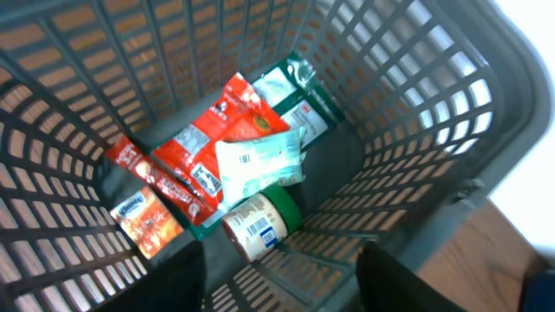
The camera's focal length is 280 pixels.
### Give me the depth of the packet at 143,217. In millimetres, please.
It's 335mm away.

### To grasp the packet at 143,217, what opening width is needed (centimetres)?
Somewhere near 7cm.

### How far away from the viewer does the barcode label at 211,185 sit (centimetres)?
36cm from the camera.

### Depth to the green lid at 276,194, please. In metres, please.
Its depth is about 0.36m.

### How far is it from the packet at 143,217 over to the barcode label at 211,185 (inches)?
About 3in apart.

